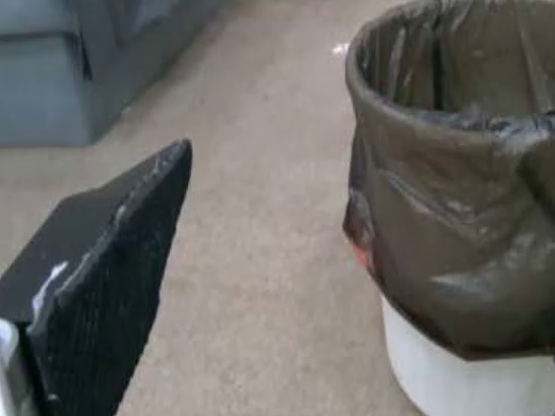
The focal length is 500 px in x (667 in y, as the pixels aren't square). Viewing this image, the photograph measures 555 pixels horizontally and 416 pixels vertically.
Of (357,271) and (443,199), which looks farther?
(357,271)

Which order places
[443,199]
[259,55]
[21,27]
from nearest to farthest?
1. [443,199]
2. [21,27]
3. [259,55]

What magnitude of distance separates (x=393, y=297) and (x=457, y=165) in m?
0.13

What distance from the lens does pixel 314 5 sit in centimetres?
135.8

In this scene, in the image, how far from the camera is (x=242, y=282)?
641 mm

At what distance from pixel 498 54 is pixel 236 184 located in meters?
0.43

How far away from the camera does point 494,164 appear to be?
11.67 inches

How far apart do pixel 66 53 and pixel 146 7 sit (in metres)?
0.19

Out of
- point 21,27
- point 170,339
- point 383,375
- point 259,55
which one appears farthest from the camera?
point 259,55

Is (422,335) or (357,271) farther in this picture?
(357,271)

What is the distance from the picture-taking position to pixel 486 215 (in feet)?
1.05

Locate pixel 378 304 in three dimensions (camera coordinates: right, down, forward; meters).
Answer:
(0.120, 0.085, 0.581)

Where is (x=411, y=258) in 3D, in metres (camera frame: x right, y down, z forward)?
(0.101, 0.029, 0.370)

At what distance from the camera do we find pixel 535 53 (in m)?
0.47

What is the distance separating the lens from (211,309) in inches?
24.17

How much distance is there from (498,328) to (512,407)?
0.278 feet

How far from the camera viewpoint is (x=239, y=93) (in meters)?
1.04

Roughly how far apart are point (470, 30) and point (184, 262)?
41.6cm

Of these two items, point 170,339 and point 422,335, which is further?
point 170,339

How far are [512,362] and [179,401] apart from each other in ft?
1.06

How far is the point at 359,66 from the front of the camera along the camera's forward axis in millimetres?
429

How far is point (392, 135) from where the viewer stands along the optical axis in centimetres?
33.2

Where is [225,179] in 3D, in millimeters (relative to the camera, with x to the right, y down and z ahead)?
(-80, -35, 810)
